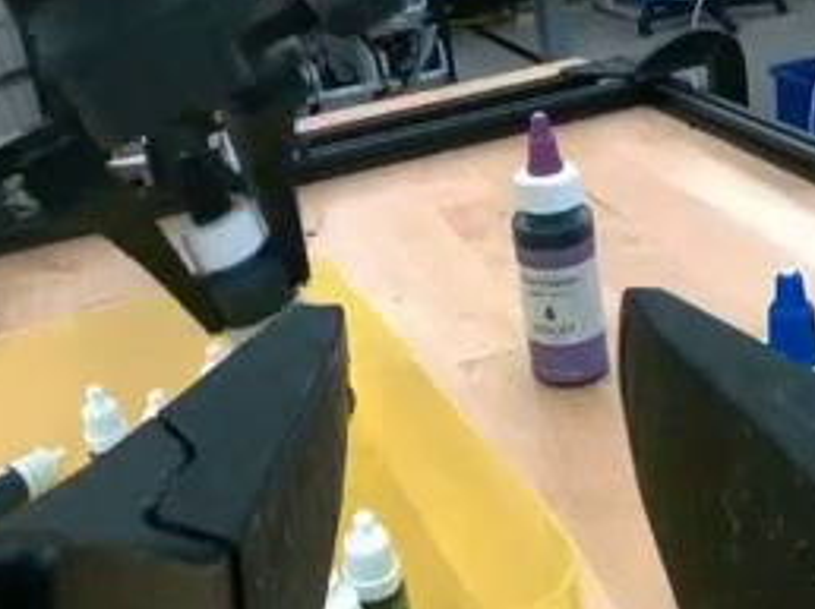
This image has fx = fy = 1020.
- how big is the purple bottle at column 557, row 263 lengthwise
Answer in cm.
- 11.9 centimeters
